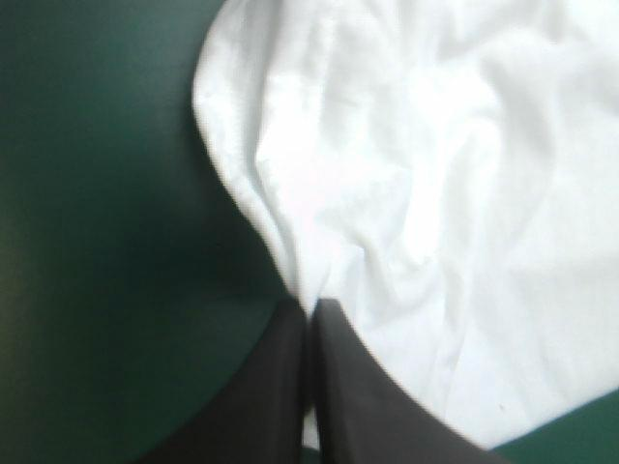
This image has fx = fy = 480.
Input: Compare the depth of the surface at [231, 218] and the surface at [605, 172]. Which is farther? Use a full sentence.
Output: Comparing the surface at [231, 218] with the surface at [605, 172], the object at greater depth is the surface at [605, 172].
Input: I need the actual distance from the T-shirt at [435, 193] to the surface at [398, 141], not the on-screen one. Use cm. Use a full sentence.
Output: The straight-line distance between the T-shirt at [435, 193] and the surface at [398, 141] is 2.8 cm.
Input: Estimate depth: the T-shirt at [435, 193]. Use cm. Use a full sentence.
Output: From where the picture was taken, the T-shirt at [435, 193] is about 18.5 cm away.
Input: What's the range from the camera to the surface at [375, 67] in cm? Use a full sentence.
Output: From where the picture was taken, the surface at [375, 67] is about 16.4 cm away.
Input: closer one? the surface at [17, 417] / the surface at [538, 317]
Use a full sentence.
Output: In the depth comparison of the surface at [17, 417] and the surface at [538, 317], the closer one is the surface at [17, 417].
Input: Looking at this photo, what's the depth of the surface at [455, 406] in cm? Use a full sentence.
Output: The surface at [455, 406] sits 19.3 cm from the camera.
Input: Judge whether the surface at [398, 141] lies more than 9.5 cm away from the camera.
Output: Yep
